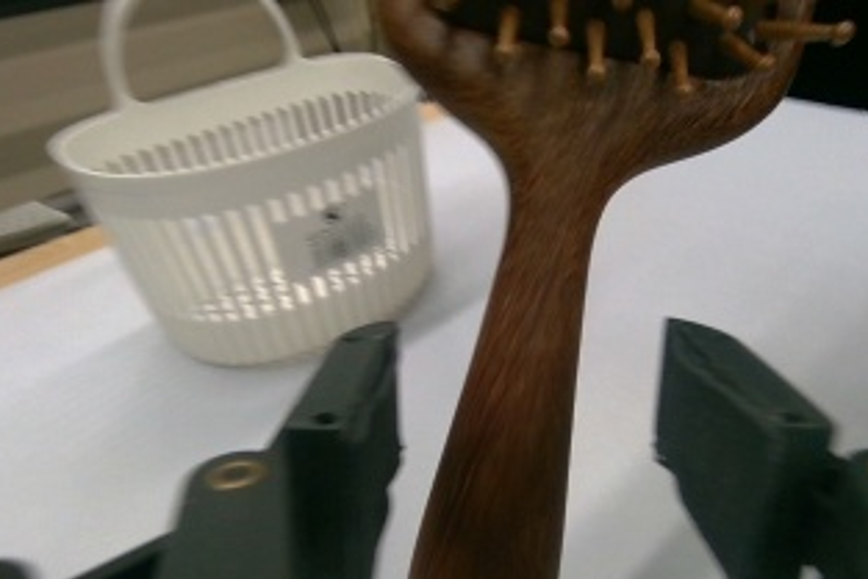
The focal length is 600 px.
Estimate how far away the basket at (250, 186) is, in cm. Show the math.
True size: about 14.3 cm
Edge pixels: (73, 182), (422, 182)
Size in pixels = 422 - 73 = 349 px
Distance from the camera = focal length * true size / size in pixels = 600 * 14.3 / 349 = 24.6 cm
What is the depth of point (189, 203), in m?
0.225
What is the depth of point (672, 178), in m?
0.395
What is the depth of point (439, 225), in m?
0.376
